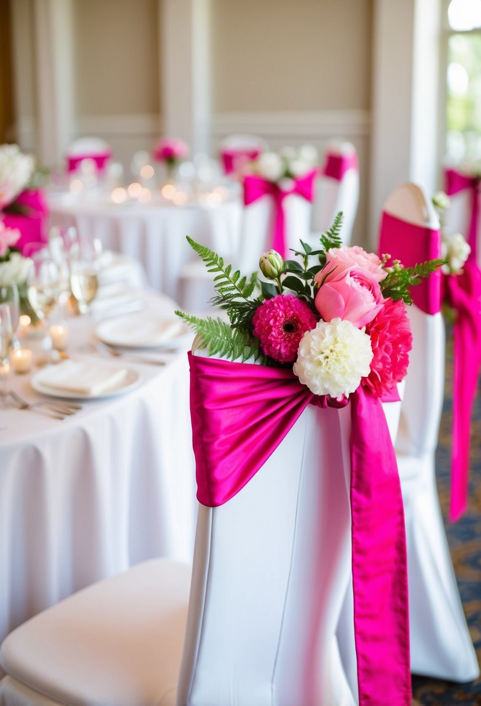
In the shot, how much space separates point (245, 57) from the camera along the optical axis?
693 cm

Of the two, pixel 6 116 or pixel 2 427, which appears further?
pixel 6 116

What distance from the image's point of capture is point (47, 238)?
371cm

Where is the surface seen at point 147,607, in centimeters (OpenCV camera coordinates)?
(-17, 47, 144)

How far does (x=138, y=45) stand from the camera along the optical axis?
7270 millimetres

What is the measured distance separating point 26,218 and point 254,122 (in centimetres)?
487

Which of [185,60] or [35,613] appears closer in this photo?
[35,613]

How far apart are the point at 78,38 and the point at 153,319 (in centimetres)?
623

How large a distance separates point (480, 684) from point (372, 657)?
1091 millimetres

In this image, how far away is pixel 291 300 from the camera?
3.35ft

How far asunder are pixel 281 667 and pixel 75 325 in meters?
1.32

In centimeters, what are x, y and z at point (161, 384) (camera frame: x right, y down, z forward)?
(-18, 7, 176)

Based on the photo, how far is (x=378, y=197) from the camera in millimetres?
6492

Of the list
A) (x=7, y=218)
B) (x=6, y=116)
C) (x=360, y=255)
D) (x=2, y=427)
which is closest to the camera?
(x=360, y=255)

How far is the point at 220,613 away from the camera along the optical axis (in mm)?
1057

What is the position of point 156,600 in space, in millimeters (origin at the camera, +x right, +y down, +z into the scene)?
(-158, 462, 1458)

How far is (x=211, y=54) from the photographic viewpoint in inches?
277

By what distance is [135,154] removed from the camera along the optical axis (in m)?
7.48

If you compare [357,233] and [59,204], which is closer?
[59,204]

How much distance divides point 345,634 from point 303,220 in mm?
2683

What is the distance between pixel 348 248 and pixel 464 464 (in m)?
1.56

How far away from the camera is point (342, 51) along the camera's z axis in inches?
258

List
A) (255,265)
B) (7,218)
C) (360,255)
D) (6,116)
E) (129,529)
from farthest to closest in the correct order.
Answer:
(6,116)
(255,265)
(7,218)
(129,529)
(360,255)
